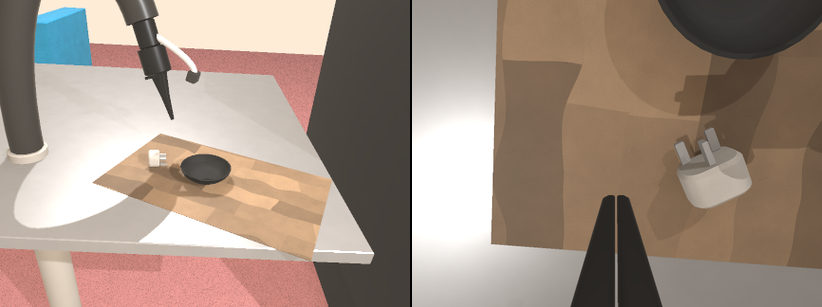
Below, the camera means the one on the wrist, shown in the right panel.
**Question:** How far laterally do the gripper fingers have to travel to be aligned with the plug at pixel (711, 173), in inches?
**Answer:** I'd say 2 in right.

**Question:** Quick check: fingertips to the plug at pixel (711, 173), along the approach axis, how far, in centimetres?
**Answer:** It's 6 cm.

